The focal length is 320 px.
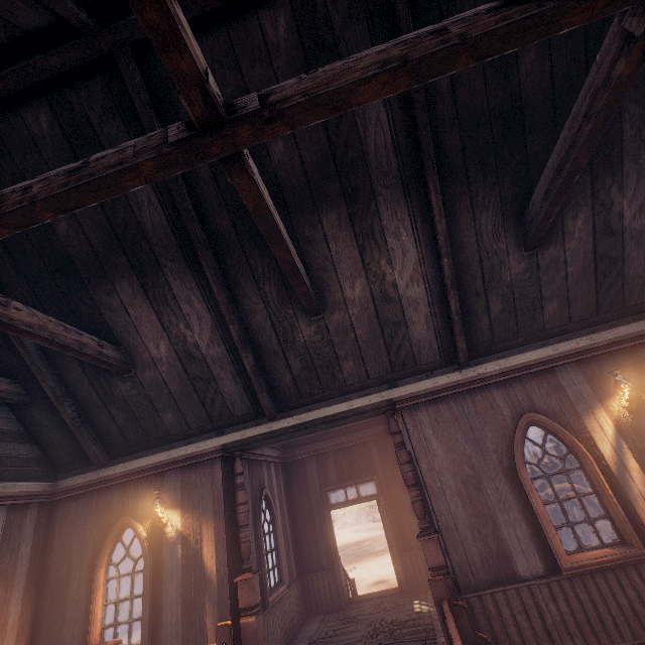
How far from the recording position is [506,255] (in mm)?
5789

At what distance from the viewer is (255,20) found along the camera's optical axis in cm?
469

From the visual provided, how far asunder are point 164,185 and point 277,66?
2582 millimetres

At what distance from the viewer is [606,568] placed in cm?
470

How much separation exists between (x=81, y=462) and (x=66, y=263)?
4.54 meters

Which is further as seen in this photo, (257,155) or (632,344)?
(632,344)

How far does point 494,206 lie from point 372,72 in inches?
150

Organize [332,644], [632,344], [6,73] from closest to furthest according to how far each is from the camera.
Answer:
[6,73] → [632,344] → [332,644]

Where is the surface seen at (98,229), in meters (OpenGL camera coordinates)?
(-3.92, 1.63, -5.64)

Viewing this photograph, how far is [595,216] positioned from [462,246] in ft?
7.49

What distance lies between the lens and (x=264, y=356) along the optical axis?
6434mm

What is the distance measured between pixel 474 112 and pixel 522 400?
4967mm

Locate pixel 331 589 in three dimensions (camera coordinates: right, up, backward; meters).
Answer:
(0.23, -7.07, -8.55)

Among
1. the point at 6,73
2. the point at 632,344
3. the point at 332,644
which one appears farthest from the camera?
the point at 332,644

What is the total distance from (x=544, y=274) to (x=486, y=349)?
170 cm

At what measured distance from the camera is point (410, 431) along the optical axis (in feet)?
20.0

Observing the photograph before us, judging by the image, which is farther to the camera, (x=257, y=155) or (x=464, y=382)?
(x=464, y=382)

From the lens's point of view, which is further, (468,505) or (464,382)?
(464,382)

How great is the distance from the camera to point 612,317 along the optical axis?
6.18 meters

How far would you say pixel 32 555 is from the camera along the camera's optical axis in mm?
6434

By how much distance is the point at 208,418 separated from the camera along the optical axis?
6.91m

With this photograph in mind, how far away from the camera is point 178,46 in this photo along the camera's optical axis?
7.52 ft

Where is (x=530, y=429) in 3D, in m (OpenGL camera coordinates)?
(37.33, -19.25, -57.84)
